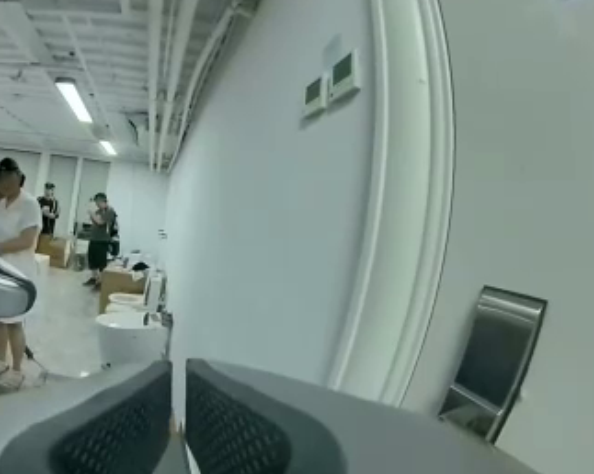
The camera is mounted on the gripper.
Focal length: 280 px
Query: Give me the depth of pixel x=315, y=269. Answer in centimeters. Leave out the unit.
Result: 56.9
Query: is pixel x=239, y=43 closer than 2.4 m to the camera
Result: yes
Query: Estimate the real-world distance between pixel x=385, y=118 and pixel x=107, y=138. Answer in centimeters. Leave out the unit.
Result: 349.4
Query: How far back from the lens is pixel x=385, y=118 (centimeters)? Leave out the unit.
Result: 41.5
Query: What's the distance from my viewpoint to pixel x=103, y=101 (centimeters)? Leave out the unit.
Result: 243.9
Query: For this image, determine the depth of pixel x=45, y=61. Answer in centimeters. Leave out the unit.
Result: 150.7
